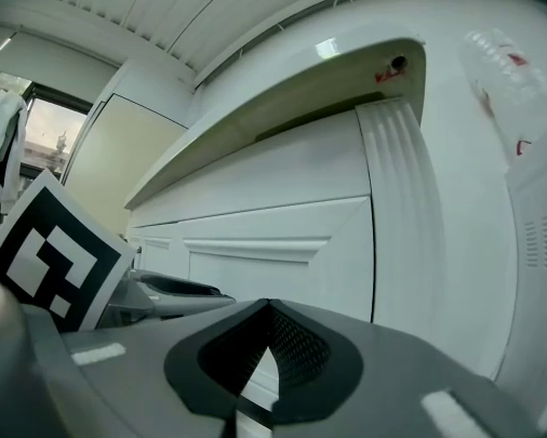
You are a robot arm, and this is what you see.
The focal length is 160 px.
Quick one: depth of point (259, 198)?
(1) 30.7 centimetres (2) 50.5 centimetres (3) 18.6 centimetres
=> 3
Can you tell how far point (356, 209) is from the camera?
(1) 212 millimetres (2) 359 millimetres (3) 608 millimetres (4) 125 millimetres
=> 4
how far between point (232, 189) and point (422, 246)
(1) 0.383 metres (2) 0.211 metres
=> 2
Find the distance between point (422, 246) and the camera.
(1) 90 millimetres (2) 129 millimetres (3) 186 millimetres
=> 1
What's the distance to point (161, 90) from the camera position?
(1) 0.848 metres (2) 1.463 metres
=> 2
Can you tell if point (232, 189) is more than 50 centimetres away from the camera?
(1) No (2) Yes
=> 1
